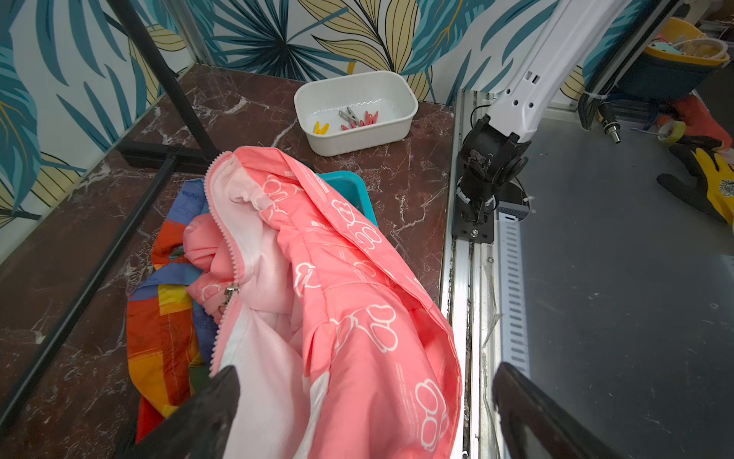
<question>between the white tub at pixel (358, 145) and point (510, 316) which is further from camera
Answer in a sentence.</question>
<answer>The more distant is the white tub at pixel (358, 145).</answer>
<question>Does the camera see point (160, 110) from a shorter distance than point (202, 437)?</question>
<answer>Nope.</answer>
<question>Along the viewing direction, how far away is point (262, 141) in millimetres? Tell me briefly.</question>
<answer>About 565 millimeters.</answer>
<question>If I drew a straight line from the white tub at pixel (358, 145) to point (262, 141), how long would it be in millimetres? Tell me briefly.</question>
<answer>Just about 213 millimeters.</answer>
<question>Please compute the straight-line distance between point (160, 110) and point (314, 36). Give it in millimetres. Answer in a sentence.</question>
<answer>That's roughly 405 millimeters.</answer>
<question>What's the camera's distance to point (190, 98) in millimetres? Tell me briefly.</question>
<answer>Close to 632 millimeters.</answer>
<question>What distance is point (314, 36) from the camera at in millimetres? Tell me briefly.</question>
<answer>Somewhere near 641 millimeters.</answer>
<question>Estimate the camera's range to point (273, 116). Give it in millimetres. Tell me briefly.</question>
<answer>Around 605 millimeters.</answer>
